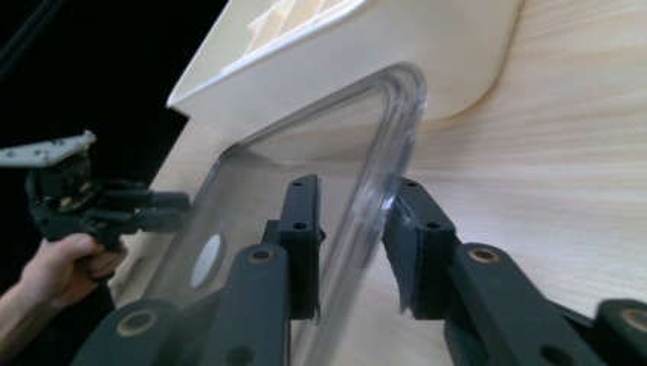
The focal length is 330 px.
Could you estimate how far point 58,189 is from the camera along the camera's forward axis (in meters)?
0.312

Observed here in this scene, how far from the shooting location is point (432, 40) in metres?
0.125

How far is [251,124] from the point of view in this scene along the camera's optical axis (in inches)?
10.47

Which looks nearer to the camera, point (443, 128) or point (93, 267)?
point (443, 128)

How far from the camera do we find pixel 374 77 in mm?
138

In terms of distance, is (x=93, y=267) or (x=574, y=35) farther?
(x=93, y=267)

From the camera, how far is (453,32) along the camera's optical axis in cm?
12.6

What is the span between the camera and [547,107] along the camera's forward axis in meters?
0.131

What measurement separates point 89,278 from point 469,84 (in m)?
0.394

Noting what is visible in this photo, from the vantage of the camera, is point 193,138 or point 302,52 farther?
point 193,138

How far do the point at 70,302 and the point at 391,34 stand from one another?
1.351 ft

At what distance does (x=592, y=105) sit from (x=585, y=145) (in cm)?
1.7

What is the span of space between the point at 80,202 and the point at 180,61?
41.83 inches

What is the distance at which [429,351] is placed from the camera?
0.117 meters

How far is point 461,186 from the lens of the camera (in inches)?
5.52

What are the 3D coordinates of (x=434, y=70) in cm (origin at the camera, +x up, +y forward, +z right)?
(4.6, 13.5, 4.5)

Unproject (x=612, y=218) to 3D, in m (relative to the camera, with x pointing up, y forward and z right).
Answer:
(-0.011, 0.099, 0.087)

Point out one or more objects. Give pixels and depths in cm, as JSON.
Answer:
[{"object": "box", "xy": [344, 58], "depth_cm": 14.0}]
